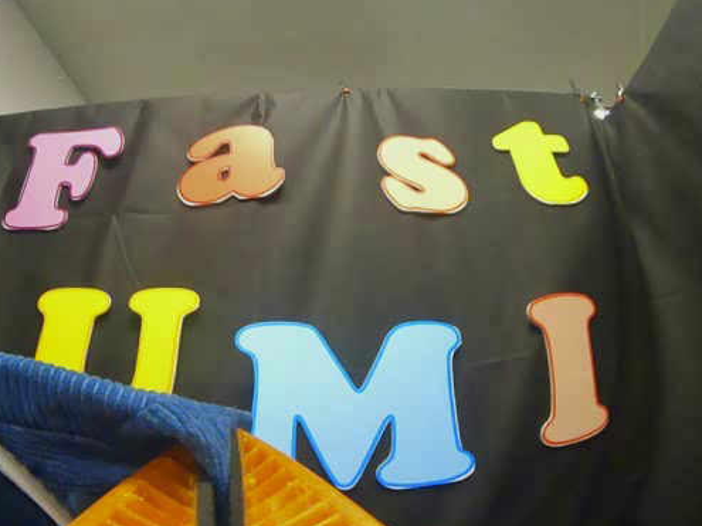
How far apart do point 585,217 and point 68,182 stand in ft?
3.541

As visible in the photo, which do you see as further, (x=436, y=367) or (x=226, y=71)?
(x=226, y=71)

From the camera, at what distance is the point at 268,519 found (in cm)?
9.6

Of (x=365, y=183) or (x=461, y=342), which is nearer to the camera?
(x=461, y=342)

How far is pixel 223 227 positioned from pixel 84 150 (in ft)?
1.384

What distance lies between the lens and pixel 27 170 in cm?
82.6

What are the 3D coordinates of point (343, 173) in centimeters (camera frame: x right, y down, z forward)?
(-1.0, -19.5, 87.5)

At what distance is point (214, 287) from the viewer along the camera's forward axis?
722 millimetres

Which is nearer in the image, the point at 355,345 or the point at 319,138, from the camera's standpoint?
the point at 355,345

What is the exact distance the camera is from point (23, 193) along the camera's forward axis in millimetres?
801

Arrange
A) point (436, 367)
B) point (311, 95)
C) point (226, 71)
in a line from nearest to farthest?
point (436, 367) → point (311, 95) → point (226, 71)

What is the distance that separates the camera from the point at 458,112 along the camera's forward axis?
100.3 cm

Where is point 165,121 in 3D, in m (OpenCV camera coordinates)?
(-0.412, -0.368, 0.926)

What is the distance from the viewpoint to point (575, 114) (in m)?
1.002

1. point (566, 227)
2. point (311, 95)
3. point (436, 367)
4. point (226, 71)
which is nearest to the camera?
point (436, 367)

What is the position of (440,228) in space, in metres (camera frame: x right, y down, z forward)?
(0.162, -0.065, 0.807)

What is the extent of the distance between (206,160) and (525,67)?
95.50 inches

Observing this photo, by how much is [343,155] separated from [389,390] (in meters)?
0.533

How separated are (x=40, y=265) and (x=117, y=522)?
2.799 ft

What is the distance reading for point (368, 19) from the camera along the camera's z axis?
217.2 cm

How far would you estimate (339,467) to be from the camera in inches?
21.92

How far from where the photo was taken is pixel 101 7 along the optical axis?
6.083ft

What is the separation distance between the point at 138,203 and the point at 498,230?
689 millimetres
